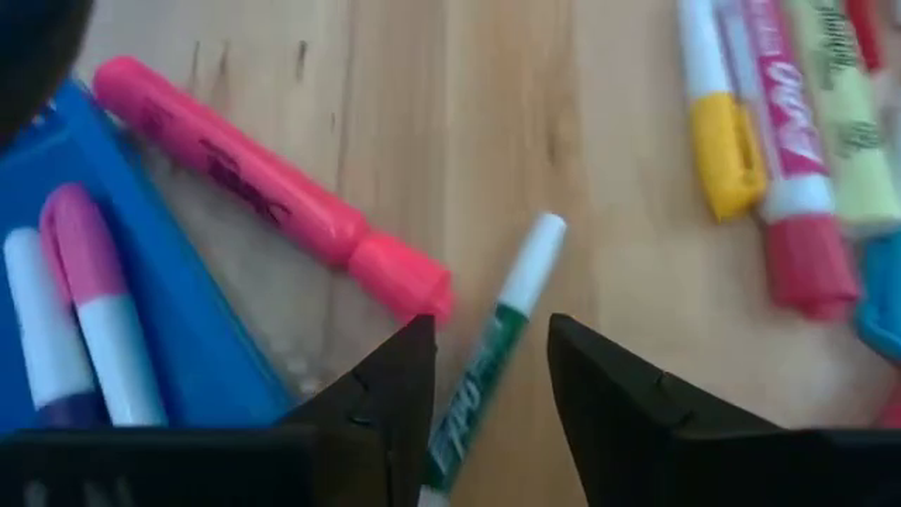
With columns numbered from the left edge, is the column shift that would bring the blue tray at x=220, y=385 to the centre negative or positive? Positive.
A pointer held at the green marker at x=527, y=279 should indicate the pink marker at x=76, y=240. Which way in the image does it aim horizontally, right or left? Left.
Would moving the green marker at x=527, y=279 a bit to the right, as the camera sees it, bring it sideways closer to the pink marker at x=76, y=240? No.
